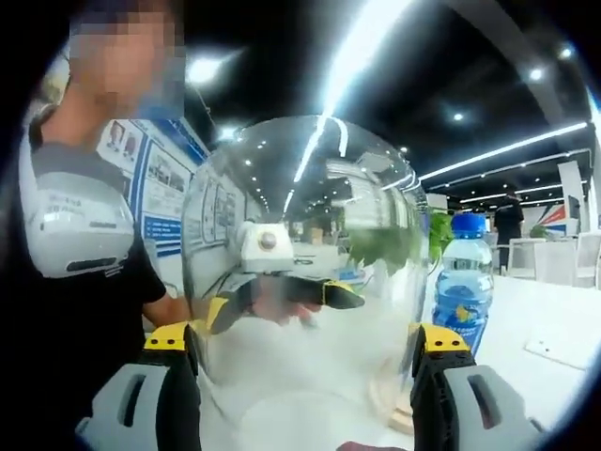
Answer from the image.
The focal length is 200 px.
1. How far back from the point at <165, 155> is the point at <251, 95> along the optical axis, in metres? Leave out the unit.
0.46
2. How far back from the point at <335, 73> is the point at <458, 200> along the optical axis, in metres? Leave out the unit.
3.17
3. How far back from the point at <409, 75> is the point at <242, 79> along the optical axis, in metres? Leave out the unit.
0.25
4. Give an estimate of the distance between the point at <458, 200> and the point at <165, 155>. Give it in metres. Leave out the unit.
7.14
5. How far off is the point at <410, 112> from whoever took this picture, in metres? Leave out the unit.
2.30
